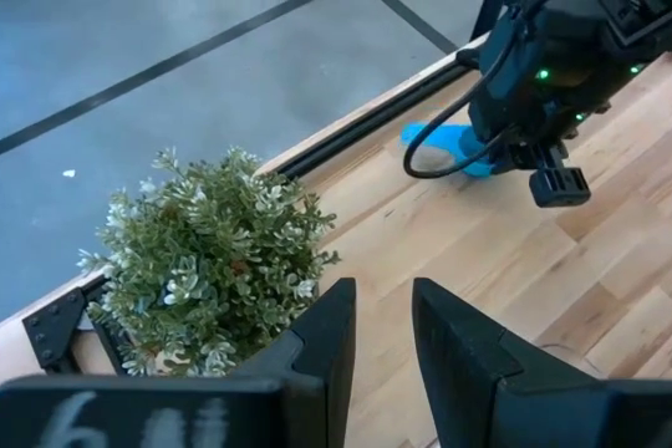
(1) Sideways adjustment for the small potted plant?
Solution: Just about 9cm left.
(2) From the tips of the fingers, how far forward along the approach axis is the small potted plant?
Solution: 12cm or so.
